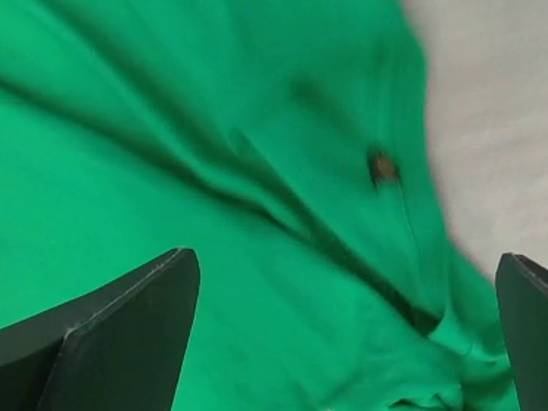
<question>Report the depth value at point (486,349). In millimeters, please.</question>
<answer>It's 273 millimeters away.</answer>
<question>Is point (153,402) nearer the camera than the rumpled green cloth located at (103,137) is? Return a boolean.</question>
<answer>true</answer>
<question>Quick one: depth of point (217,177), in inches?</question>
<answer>11 inches.</answer>
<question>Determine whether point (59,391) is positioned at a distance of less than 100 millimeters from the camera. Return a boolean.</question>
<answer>true</answer>
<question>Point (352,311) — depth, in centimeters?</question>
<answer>Close to 29 centimeters.</answer>
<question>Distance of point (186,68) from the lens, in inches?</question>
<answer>I'd estimate 11 inches.</answer>
